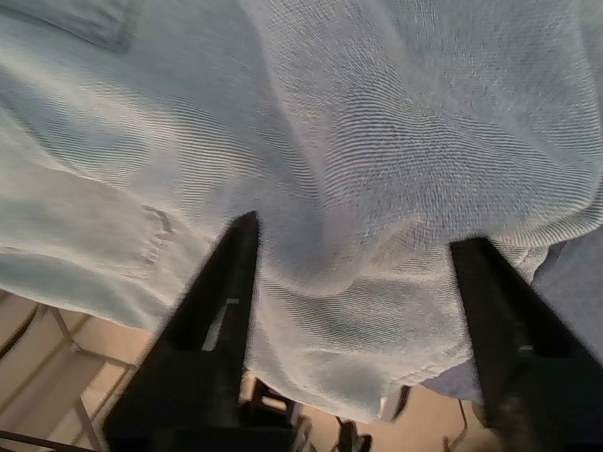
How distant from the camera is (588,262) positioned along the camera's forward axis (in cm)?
21.7

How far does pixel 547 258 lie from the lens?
22.3 cm

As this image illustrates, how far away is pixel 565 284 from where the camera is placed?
23.0 centimetres

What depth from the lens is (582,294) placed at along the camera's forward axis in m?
0.23

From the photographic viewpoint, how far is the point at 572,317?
0.24m

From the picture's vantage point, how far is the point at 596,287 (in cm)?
22.5
